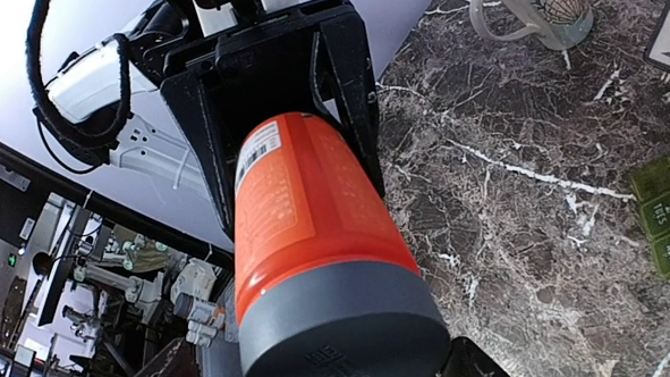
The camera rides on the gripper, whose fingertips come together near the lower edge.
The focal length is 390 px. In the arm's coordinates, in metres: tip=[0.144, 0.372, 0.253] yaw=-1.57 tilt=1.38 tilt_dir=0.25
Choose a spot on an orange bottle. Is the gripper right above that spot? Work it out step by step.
Orange bottle: at (344, 333)
Spot straight below the gripper: (320, 360)
Offset right in the image ≈ 0.025 m
Offset up in the image ≈ -0.003 m
Image right, in the arm's axes = (cos(yaw), sin(yaw)) = (cos(-1.57), sin(-1.57)) = (0.001, -1.000)
Image up, in the arm's axes = (-sin(yaw), cos(yaw)) = (1.000, 0.001)
Move = offset right × image right + offset up × image up = 0.025 × (0.001, -1.000) + (-0.003) × (1.000, 0.001) = (-0.003, -0.025) m
Goal = tip + move = (0.144, 0.372) + (-0.003, -0.025) = (0.141, 0.347) m
Length of the move = √((-0.003)² + (-0.025)²) = 0.025 m
Lined up (within 0.02 m)? 0.025 ≥ 0.02, so no
